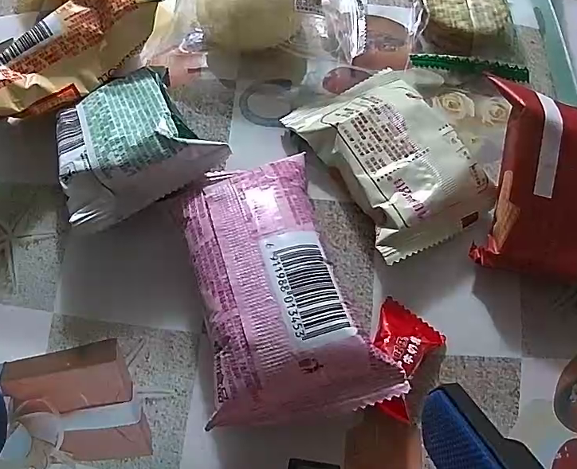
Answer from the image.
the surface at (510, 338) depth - 183 mm
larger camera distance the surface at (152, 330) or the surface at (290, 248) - The surface at (152, 330)
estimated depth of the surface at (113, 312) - 188 mm
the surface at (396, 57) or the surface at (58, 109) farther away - The surface at (396, 57)
